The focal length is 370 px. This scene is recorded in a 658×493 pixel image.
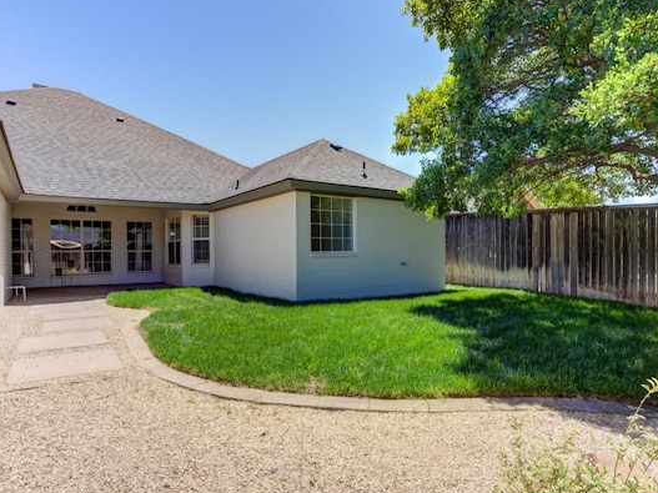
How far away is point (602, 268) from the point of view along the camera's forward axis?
29.1 feet

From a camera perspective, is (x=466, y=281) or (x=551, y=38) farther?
(x=466, y=281)

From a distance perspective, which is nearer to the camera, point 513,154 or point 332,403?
point 332,403

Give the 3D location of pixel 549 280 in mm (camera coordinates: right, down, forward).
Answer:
(5903, 908, 9945)

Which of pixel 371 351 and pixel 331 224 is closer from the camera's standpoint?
pixel 371 351

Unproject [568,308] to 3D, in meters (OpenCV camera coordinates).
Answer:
(4.89, 1.28, 7.59)

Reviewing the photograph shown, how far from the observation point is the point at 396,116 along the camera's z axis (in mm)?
13990

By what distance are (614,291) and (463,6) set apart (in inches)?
281

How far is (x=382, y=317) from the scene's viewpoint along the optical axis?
689 cm

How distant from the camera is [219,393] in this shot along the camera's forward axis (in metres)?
3.74

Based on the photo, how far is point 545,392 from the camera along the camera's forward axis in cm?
374

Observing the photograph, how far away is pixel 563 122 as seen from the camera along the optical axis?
561 cm

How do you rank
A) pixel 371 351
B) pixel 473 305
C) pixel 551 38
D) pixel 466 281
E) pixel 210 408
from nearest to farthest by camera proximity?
1. pixel 210 408
2. pixel 371 351
3. pixel 551 38
4. pixel 473 305
5. pixel 466 281

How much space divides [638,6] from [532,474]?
6.41 m

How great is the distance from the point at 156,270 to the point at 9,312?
628cm

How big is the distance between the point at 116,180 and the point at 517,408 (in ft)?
42.6

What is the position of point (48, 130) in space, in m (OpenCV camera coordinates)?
(-10.19, -4.20, 13.60)

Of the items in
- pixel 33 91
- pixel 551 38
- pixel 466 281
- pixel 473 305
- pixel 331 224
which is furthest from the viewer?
pixel 33 91

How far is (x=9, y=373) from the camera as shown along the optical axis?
4350 millimetres

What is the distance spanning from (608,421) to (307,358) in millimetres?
3023

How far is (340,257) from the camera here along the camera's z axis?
9.54 metres

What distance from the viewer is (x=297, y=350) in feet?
16.2

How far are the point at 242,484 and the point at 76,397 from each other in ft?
8.02
